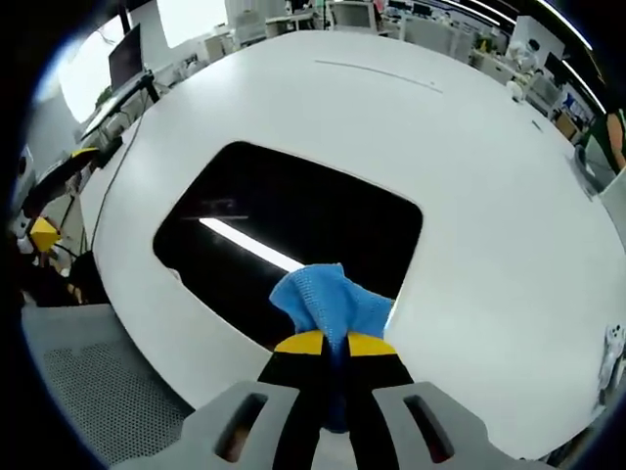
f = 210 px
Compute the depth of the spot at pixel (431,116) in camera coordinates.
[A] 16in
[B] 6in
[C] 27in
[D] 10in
D
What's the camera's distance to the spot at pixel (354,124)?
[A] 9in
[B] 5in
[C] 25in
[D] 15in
A
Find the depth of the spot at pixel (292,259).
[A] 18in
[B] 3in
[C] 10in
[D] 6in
D
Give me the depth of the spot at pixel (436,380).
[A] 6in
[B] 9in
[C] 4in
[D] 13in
C
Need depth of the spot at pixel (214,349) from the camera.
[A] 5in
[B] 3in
A
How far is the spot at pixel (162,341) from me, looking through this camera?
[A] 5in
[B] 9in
A
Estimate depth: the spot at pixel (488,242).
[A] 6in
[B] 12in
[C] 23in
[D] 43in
A
